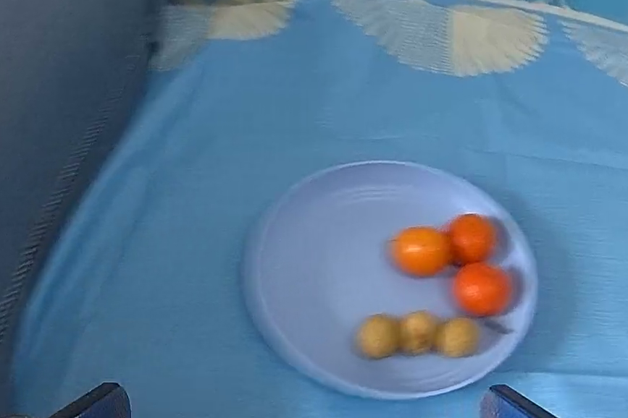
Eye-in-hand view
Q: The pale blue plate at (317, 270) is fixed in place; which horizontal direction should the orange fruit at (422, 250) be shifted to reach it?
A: Left
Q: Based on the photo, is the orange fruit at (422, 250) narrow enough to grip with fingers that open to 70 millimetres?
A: Yes
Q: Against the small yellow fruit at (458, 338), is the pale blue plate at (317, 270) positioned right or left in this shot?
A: Left
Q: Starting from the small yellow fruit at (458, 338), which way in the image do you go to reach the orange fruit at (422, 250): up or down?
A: Up
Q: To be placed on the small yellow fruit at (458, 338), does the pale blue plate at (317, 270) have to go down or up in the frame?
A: Down
